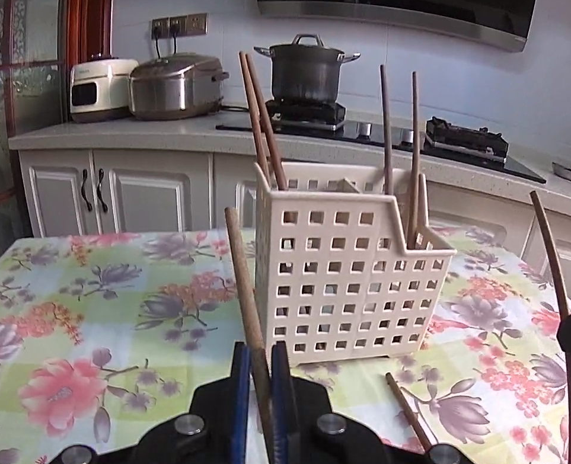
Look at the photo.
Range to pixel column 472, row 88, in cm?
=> 109 centimetres
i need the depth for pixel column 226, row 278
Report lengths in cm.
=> 41 centimetres
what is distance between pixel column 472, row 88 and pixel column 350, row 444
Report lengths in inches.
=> 52 inches
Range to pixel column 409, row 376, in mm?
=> 280 millimetres
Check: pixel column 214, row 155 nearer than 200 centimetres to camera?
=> yes
